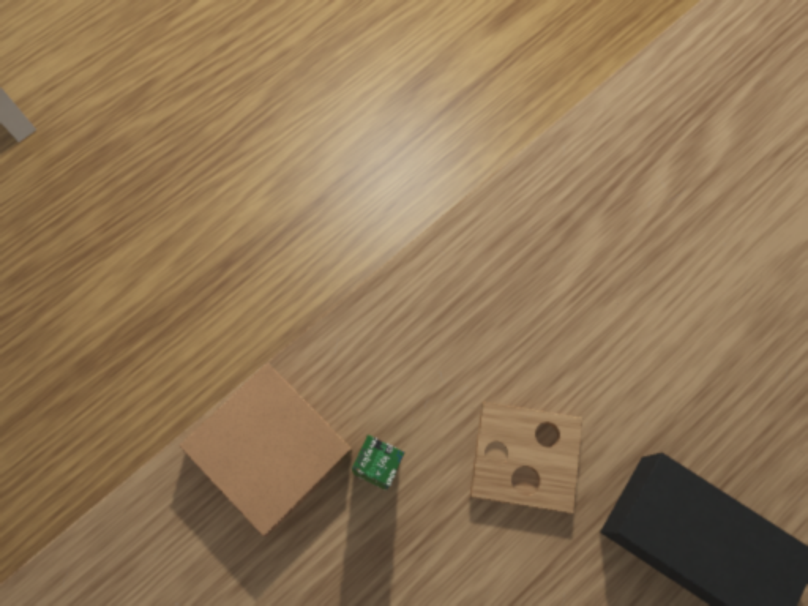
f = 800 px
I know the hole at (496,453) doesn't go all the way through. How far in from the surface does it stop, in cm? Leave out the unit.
0.4
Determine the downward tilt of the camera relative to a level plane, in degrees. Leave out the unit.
74
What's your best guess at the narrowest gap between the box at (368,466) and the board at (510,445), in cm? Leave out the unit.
6.0
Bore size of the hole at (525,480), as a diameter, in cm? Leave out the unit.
2.4
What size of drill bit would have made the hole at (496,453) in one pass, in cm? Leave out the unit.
1.9
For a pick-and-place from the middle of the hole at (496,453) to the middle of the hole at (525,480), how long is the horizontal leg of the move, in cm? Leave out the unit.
3.2
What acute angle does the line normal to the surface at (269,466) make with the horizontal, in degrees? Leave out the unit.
90
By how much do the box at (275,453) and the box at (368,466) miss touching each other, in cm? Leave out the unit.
0.9
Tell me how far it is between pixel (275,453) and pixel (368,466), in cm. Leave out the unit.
9.3
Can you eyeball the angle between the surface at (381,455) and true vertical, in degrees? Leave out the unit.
90
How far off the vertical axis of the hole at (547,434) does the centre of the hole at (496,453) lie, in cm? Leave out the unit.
4.5
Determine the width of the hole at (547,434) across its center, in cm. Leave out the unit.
2.1
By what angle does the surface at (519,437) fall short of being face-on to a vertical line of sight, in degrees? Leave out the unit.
0
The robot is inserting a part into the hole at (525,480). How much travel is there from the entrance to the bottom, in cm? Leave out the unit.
0.8
